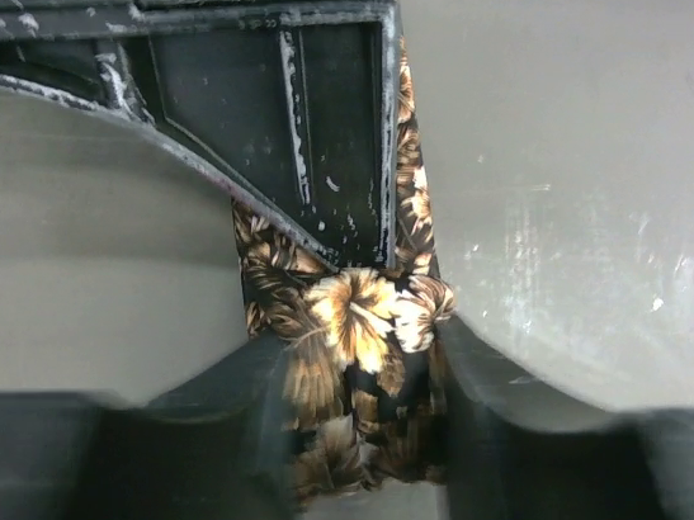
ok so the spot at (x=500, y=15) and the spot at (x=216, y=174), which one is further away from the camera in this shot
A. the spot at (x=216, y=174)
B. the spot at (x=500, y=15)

B.

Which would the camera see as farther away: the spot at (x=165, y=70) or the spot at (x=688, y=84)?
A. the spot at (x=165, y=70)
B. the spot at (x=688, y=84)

B.

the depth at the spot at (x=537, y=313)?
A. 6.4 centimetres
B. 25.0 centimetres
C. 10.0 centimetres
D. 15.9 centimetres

D.

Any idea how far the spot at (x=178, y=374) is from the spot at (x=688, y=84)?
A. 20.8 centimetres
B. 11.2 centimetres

A.

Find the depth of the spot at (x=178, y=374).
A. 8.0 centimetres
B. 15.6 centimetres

B.

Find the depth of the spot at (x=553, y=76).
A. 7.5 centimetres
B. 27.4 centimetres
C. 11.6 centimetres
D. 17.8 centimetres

D.

